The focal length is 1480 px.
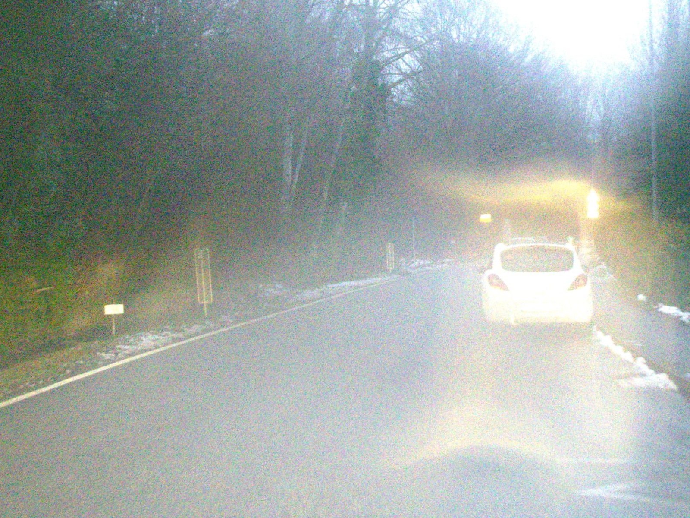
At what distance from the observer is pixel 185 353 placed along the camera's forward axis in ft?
65.7

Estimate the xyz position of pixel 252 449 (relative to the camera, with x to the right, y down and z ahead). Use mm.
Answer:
(-666, 1362, 10647)

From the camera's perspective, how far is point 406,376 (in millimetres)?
16225

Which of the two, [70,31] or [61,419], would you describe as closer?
[61,419]

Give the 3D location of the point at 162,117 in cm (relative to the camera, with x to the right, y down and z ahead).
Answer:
(-358, -277, 2901)

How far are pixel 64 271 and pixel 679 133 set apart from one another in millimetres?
17714

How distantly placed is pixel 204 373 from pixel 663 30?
66.2ft

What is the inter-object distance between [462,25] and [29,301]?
3246 centimetres

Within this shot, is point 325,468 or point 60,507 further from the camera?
point 325,468

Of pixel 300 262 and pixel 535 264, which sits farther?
pixel 300 262

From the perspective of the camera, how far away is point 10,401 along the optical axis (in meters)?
14.0

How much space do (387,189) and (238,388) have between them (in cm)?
4660

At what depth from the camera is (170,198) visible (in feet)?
127

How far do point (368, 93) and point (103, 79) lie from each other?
38.3 m

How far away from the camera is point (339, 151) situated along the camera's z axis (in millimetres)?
55617

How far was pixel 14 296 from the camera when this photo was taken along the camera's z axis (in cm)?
2259

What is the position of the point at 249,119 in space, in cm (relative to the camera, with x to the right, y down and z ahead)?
(-224, -322, 3448)

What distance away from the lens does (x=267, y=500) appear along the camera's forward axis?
866 cm

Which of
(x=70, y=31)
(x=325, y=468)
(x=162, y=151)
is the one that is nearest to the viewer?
(x=325, y=468)

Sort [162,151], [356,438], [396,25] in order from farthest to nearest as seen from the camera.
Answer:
[396,25] → [162,151] → [356,438]

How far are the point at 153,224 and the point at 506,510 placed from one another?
80.8 feet

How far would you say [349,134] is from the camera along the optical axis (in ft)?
183

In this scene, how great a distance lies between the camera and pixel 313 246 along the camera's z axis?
52236 mm
